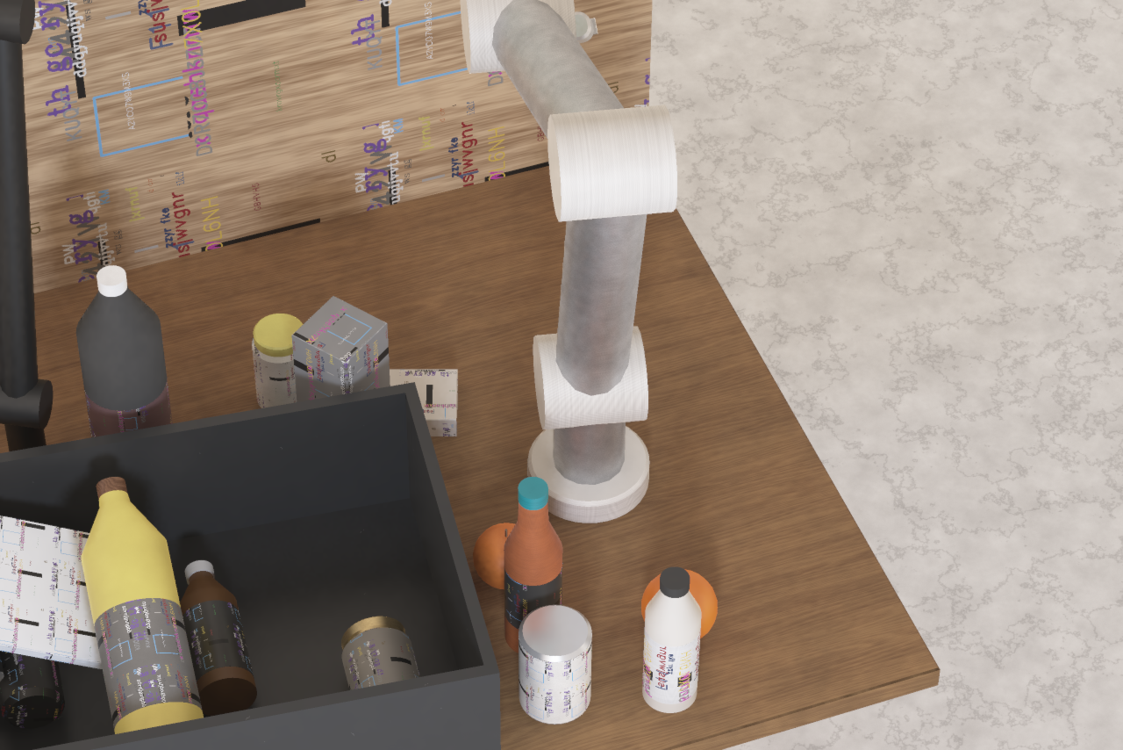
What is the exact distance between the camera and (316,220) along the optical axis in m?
3.831

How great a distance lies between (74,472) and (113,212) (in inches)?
17.20

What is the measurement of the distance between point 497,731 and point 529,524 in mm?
208

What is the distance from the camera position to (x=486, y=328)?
371.7 centimetres

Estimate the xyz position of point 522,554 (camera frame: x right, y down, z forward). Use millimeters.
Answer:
(-39, 181, 3281)

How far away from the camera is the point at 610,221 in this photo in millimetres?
3084

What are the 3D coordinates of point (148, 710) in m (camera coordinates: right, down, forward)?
(-0.402, 0.327, 3.160)

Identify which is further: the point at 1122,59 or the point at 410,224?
the point at 1122,59

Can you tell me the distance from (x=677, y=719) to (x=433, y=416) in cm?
47.5

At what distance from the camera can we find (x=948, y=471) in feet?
15.810

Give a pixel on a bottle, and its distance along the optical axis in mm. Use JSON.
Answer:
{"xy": [216, 643], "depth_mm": 3313}

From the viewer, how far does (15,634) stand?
3.244 metres

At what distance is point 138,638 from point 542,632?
404mm

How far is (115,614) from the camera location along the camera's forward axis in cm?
321.5

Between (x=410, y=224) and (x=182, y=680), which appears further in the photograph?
(x=410, y=224)

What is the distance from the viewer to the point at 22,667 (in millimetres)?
3288

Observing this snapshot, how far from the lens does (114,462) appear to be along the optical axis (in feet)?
11.096

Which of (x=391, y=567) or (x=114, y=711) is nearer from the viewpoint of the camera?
(x=114, y=711)
